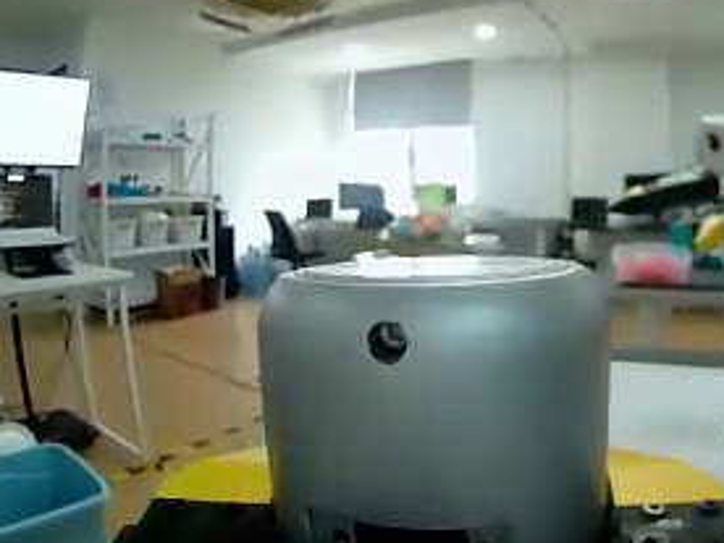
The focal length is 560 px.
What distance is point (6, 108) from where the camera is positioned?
68.06 inches

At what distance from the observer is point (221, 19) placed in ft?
14.722

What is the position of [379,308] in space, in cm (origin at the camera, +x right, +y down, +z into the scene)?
(0.2, 0.5, 7.0)

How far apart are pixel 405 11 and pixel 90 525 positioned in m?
4.278

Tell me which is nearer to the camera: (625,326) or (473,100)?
(625,326)

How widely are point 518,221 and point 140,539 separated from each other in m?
5.281

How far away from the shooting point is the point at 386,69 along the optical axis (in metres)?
5.597

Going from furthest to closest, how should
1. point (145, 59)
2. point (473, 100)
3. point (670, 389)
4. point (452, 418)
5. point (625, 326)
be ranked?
point (473, 100)
point (145, 59)
point (625, 326)
point (670, 389)
point (452, 418)

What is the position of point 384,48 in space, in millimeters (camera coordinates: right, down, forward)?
(175, -2162, 5116)

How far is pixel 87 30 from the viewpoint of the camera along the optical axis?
13.608ft

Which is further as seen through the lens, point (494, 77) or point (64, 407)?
point (494, 77)

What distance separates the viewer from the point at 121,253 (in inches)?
167.71

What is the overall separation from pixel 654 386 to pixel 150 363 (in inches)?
123.02

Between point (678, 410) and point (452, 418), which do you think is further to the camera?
point (678, 410)

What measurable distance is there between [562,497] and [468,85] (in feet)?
18.143

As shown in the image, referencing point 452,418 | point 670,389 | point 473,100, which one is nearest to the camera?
point 452,418

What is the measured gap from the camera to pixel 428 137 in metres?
5.446

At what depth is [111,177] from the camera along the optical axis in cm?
449.7

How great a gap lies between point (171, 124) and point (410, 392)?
5.407 m

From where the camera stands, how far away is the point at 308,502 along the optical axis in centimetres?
7.6

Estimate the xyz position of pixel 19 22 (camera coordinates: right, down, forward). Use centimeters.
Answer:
(-325.0, -211.1, 402.1)

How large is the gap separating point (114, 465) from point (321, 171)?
477.5 cm

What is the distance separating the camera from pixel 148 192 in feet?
14.473
